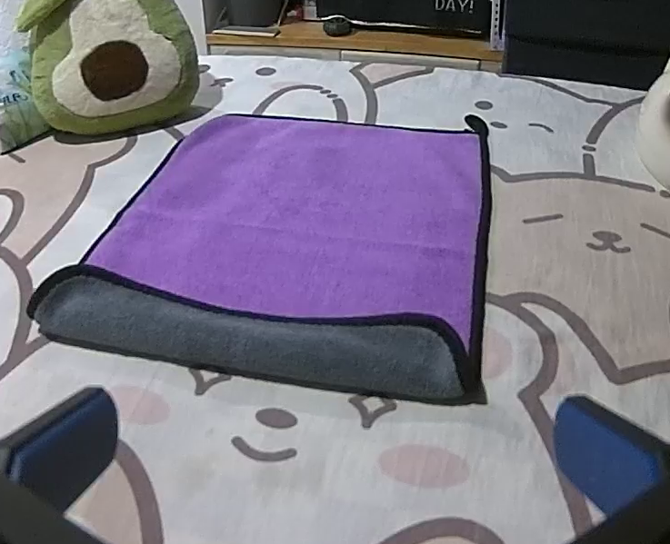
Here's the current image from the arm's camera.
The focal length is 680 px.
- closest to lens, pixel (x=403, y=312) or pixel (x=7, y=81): pixel (x=403, y=312)
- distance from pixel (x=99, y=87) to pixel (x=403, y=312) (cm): 40
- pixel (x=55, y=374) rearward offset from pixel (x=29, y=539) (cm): 35
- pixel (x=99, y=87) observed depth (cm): 63
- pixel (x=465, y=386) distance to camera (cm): 38
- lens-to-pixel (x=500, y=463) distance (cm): 35
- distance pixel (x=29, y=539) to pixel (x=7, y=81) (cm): 69
